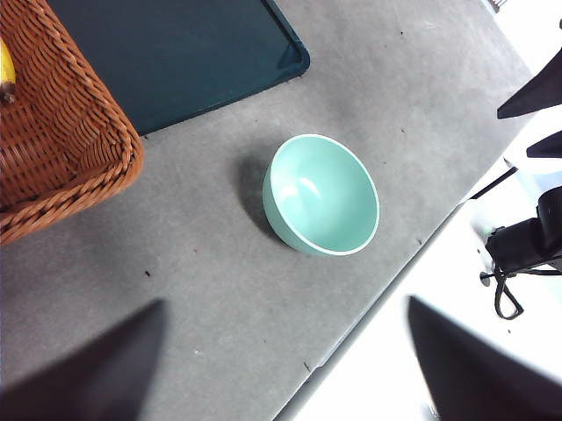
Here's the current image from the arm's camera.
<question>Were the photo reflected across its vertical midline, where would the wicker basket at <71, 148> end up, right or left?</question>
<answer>right</answer>
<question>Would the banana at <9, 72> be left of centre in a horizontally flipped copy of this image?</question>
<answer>no</answer>
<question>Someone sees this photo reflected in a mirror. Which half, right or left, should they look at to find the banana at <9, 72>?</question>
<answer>right</answer>
